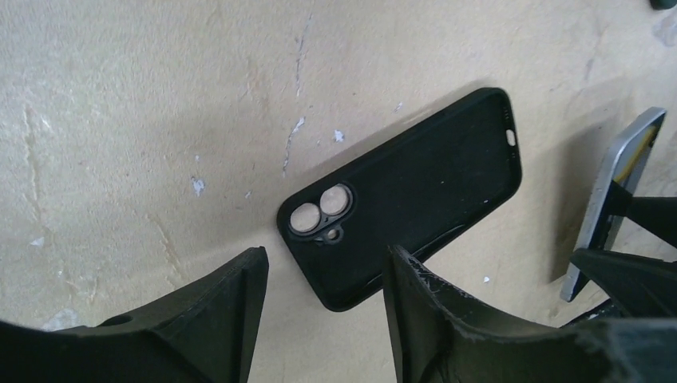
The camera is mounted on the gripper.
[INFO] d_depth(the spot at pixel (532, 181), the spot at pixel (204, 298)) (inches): 6
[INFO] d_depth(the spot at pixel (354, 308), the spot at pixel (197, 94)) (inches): 3
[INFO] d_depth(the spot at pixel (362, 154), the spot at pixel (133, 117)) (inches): 2
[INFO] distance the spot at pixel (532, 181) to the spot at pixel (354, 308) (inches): 6
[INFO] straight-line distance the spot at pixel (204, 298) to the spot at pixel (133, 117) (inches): 4
